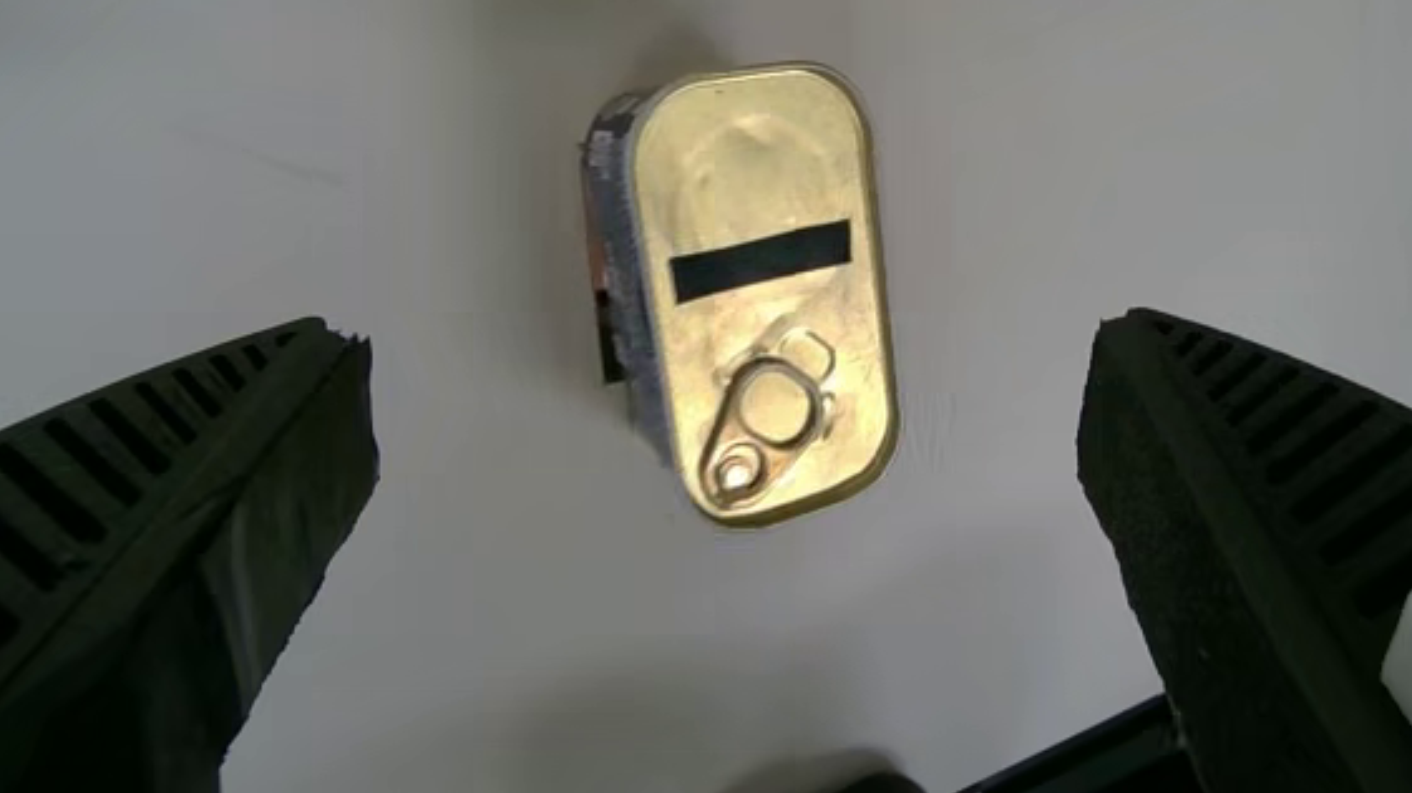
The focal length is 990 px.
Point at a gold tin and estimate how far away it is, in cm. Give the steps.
Position in the image: (748, 159)
Opposite edges: (738, 71), (793, 513)
Size in the image = √((793 − 738)² + (513 − 71)²) = 445 px
Actual size ≈ 9.5 cm
Depth = focal length × actual size ÷ size in the image = 990 × 9.5 ÷ 445 = 21.1 cm
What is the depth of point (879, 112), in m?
0.270
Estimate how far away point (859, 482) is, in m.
0.221
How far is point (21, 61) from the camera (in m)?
0.185
